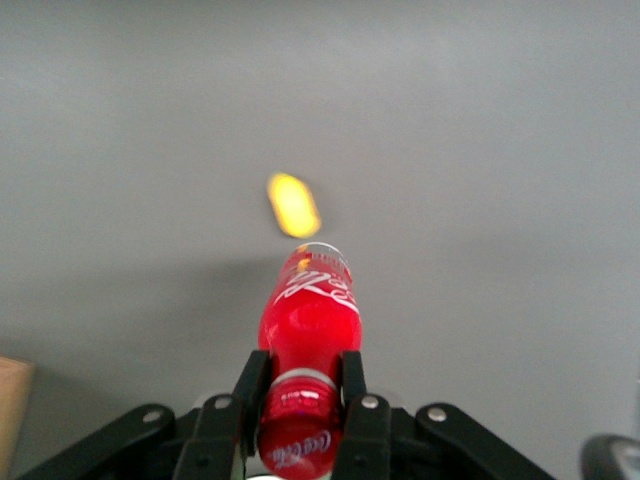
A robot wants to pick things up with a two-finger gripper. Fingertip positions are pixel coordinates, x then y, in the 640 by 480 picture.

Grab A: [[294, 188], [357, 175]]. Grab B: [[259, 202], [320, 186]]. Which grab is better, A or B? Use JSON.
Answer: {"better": "B", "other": "finger_hits_object"}

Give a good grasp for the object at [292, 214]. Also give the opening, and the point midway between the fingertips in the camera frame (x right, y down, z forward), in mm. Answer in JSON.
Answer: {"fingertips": [[271, 213], [316, 197]], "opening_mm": 65, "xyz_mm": [-42, -47, 522]}

